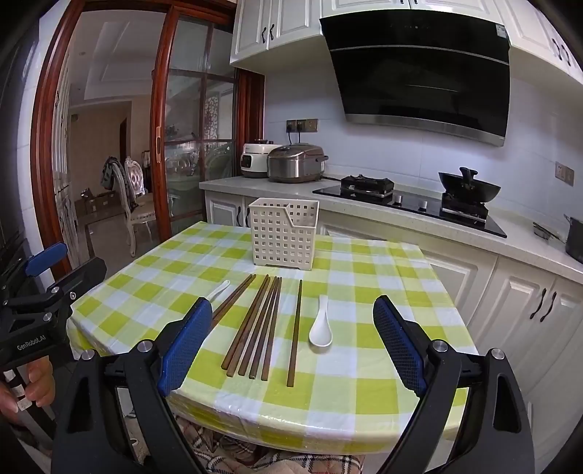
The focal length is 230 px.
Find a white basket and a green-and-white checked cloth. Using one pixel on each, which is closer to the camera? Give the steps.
White basket: at (282, 224), depth ≈ 48.3 cm
Green-and-white checked cloth: at (349, 402), depth ≈ 21.8 cm
Compare the depths: 21.8 < 48.3
Closer: green-and-white checked cloth
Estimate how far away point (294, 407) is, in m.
0.215
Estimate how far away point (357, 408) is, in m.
0.208
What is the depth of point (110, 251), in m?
2.154
